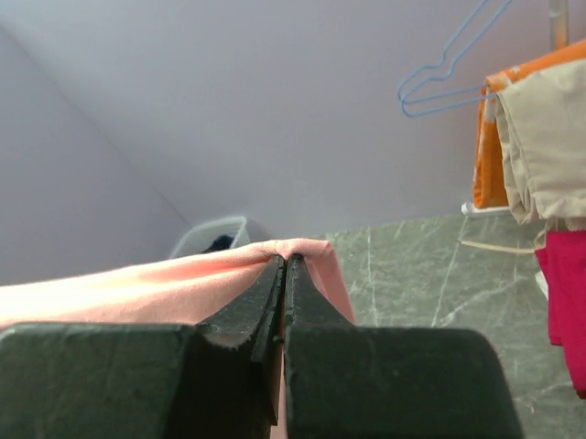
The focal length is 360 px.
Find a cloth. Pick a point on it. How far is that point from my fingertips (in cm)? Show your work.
Where the fingertips would meet: pixel (287, 262), depth ~ 14.9 cm
Cloth: pixel (540, 109), depth ~ 45.9 cm
Ahead = object depth - fingertip depth = 45.9 - 14.9 = 31.0 cm
Right of the fingertips ~ 31.5 cm
Down from the fingertips ~ -15.9 cm
Total distance = sqrt(ahead**2 + right**2 + down**2) = sqrt(31.0**2 + 31.5**2 + (-15.9)**2) = 47.0 cm
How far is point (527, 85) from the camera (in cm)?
46.1
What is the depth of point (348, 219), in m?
0.947
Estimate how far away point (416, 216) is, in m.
0.872
